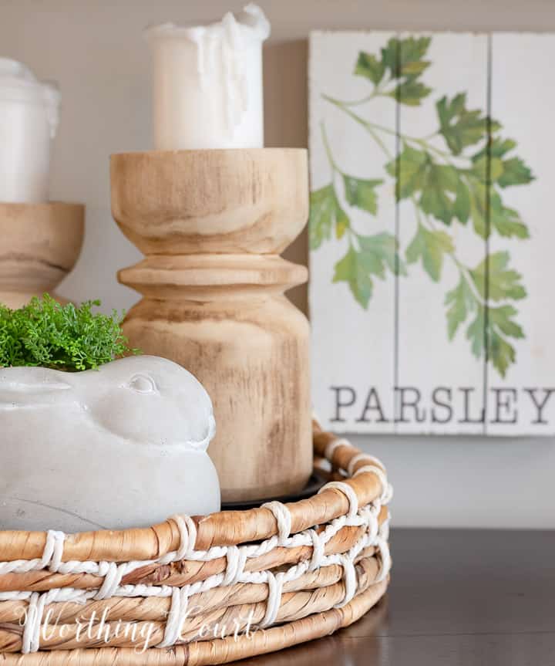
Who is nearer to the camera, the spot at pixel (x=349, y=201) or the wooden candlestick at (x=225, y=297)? wooden candlestick at (x=225, y=297)
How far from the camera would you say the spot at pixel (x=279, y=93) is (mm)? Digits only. 1208
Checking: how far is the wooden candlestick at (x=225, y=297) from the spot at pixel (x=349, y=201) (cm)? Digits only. 27.7
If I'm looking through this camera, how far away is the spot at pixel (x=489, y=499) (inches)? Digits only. 48.7
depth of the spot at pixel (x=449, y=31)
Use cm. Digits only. 119.5
